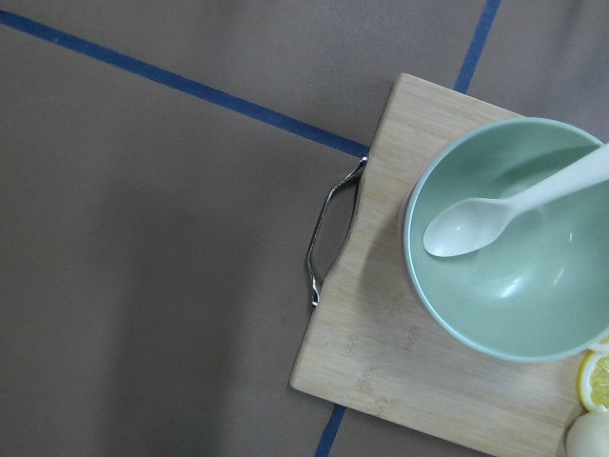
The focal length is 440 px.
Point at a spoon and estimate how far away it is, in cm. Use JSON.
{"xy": [470, 224], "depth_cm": 28.1}
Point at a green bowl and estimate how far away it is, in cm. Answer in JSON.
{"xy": [523, 299], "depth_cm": 28.5}
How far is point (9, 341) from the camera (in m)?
0.319
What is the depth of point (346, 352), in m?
0.317
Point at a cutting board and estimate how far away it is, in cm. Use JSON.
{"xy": [375, 356], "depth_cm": 31.7}
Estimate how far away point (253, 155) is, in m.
0.320
